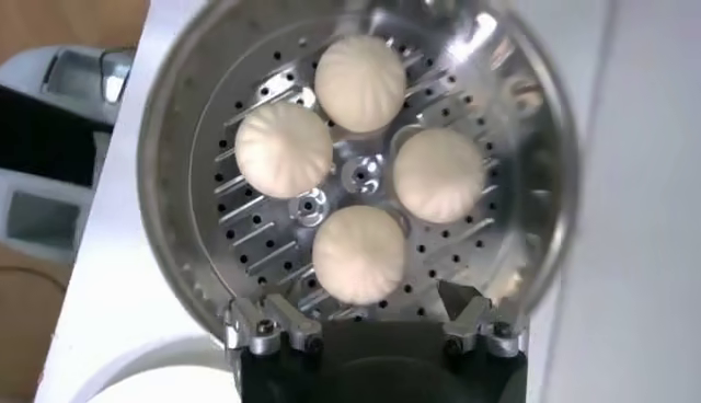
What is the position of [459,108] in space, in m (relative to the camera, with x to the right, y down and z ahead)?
(0.093, -0.083, 0.317)

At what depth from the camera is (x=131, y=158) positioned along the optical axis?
1.423 ft

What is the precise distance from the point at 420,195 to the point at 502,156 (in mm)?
93

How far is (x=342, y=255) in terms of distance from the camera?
0.853 feet

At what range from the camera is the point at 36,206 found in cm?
91.0

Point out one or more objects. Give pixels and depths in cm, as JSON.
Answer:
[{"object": "steamed baozi", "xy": [359, 252], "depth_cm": 25.8}, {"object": "steamer", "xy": [198, 231], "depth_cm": 29.0}]

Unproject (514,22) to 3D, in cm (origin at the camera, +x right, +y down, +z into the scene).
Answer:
(11.3, -12.7, 25.1)

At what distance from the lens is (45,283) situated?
1133 mm

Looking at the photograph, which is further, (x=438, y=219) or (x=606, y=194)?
(x=606, y=194)

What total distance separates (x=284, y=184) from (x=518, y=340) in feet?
0.594

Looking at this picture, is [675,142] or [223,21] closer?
[223,21]

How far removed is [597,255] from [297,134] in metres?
0.437

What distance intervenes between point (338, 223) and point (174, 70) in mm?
153

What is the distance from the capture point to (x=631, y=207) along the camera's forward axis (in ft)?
1.585

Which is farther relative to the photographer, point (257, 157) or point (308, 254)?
point (308, 254)

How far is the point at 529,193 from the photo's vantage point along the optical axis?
29.1cm

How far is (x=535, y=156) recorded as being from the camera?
0.282 metres

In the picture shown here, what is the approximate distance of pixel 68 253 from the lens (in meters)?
0.924
